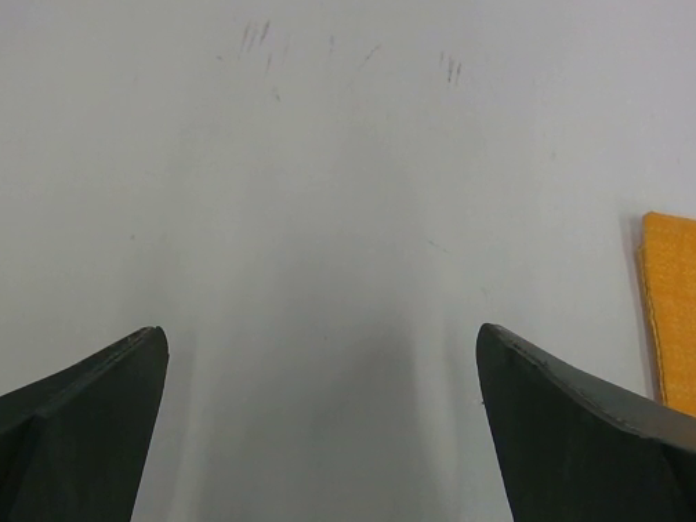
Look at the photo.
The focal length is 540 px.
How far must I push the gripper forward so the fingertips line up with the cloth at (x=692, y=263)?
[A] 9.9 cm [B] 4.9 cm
[B] 4.9 cm
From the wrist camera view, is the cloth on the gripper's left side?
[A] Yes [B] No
[B] No
